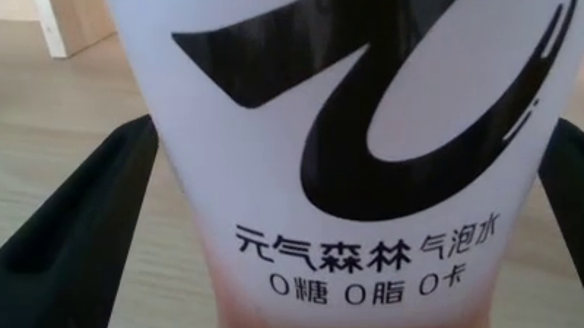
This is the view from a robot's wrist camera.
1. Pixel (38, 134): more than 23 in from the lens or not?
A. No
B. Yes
A
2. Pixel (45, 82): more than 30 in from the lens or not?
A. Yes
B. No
B
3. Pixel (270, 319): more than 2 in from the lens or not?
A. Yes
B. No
A
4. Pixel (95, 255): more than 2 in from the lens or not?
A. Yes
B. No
A
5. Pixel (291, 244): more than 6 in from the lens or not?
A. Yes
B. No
B
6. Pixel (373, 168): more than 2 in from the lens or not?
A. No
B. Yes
B
